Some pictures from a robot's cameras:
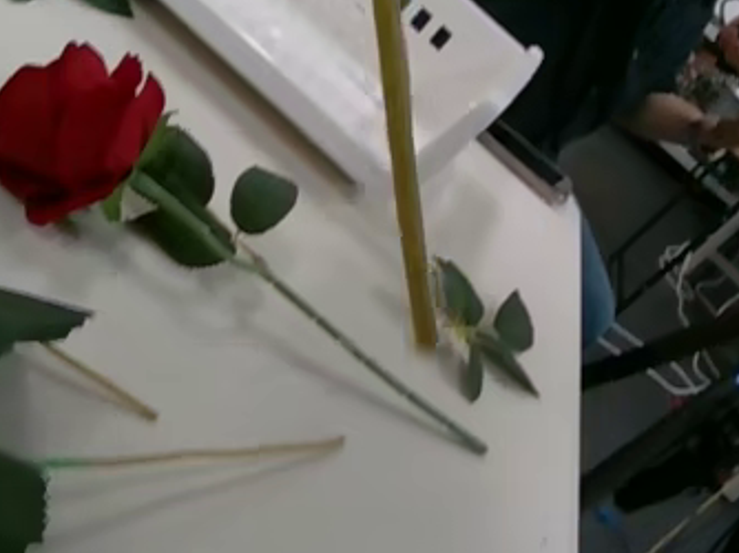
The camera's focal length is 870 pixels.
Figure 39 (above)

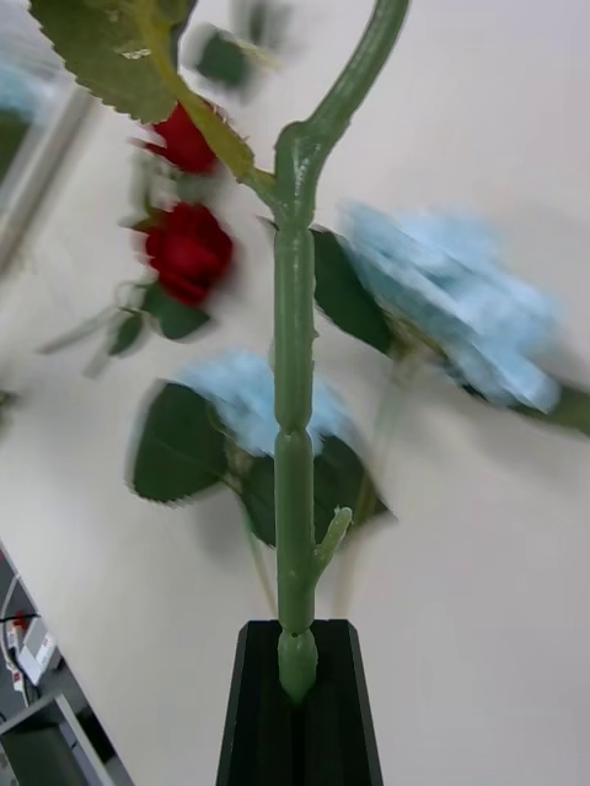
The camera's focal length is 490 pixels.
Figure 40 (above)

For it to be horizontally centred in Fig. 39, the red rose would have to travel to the right.
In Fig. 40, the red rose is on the left.
